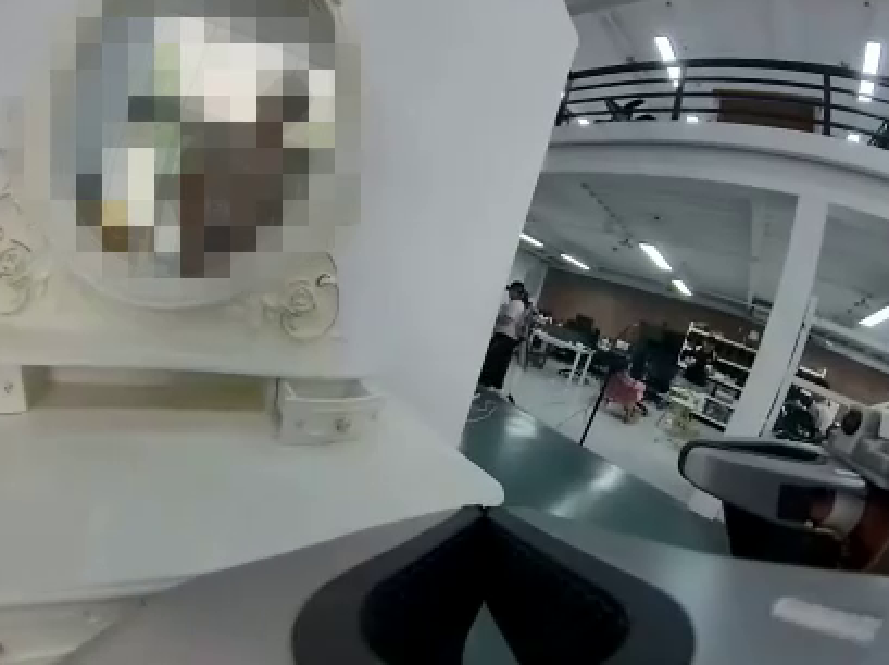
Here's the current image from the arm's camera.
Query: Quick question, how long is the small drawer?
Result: Maybe 16.3 centimetres.
